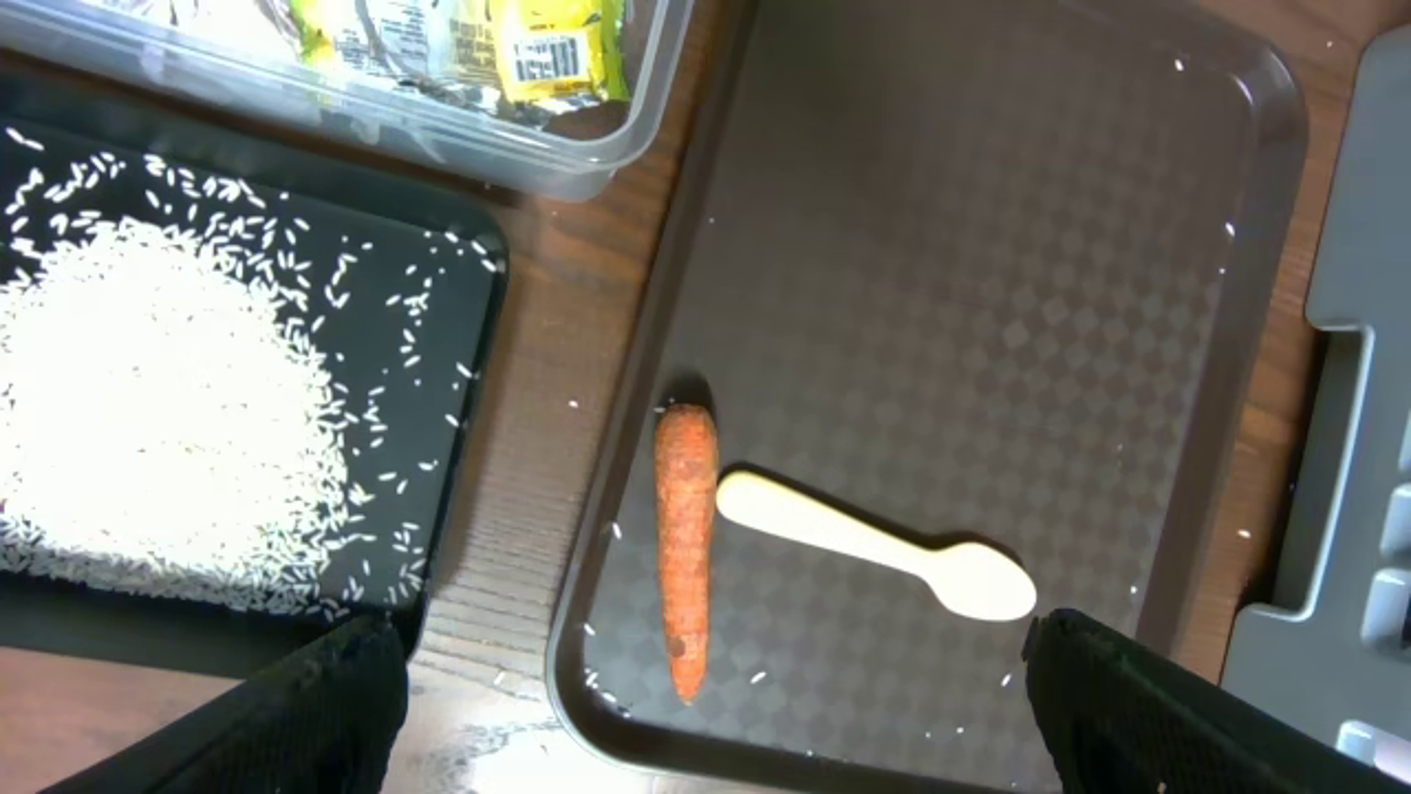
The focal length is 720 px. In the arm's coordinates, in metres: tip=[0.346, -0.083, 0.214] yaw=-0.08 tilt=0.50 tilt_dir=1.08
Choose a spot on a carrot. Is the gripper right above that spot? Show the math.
Carrot: pixel (688, 455)
Going straight down, the gripper lands at: (600, 474)
Offset right in the picture ~ 0.034 m
Offset up in the picture ~ 0.010 m
Picture right, in the arm's axes = (cos(yaw), sin(yaw)) = (cos(-0.08), sin(-0.08)) = (0.997, -0.080)
Picture up, in the arm's axes = (-sin(yaw), cos(yaw)) = (0.080, 0.997)
Move = offset right * picture right + offset up * picture up = 0.034 * (0.997, -0.080) + 0.010 * (0.080, 0.997) = (0.035, 0.007) m
Target = tip + move = (0.346, -0.083) + (0.035, 0.007) = (0.381, -0.076) m
Distance to move = sqrt(0.035**2 + 0.007**2) = 0.036 m
Lined up (within 0.02 m)? 0.036 >= 0.02, so no
